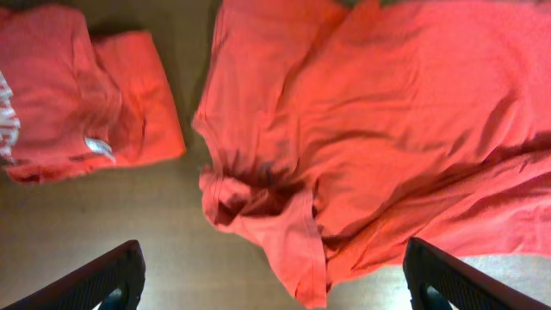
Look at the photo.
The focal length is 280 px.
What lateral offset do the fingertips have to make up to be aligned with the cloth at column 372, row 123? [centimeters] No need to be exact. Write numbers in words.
fourteen centimetres to the right
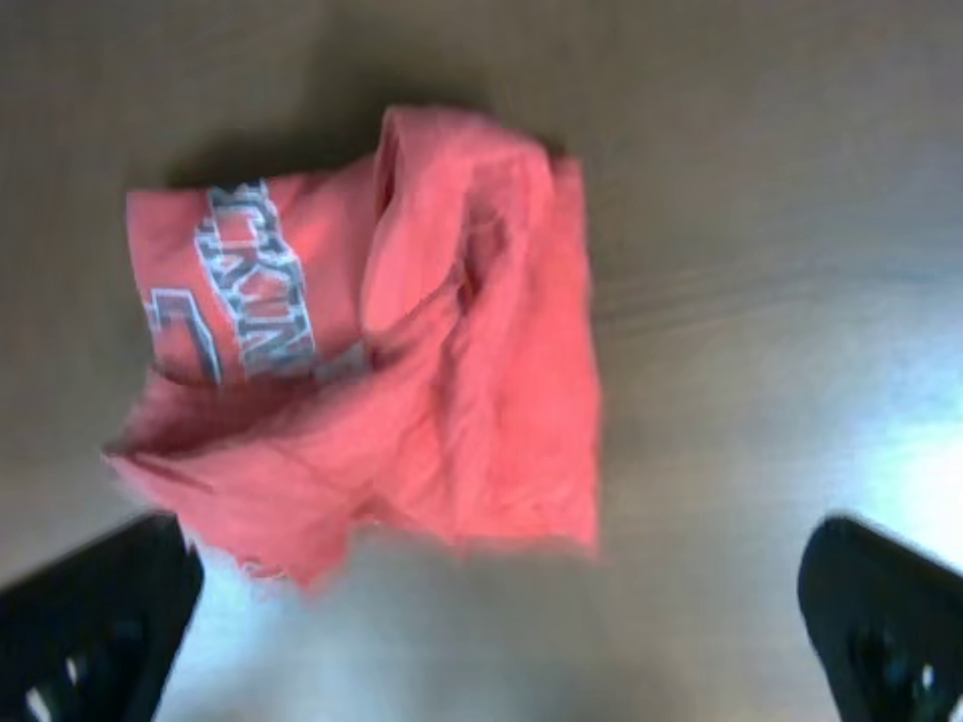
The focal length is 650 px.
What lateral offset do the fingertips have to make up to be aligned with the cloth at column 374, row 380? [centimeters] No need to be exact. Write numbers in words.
five centimetres to the left
